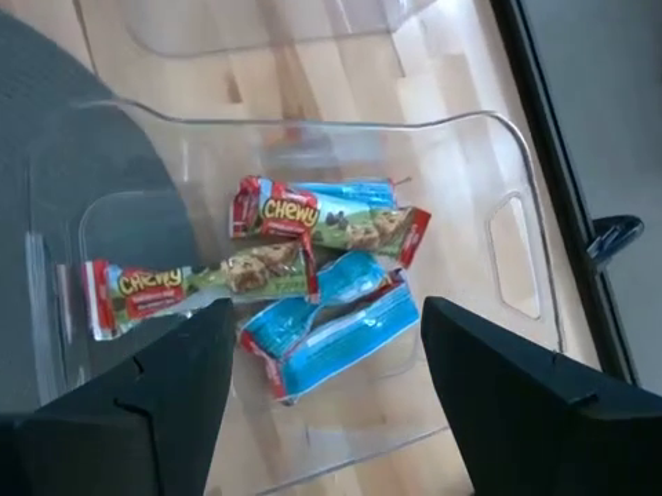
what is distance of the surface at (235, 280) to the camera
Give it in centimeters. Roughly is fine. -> Approximately 25 centimeters.
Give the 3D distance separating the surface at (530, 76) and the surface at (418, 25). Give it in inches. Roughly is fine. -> About 5 inches apart.
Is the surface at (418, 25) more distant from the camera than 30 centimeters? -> yes
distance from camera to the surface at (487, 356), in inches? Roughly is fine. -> The surface at (487, 356) sits about 3 inches away.
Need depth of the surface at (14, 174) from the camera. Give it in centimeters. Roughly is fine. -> It's about 23 centimeters away.
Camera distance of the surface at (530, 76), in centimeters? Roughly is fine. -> Depth: 42 centimeters.
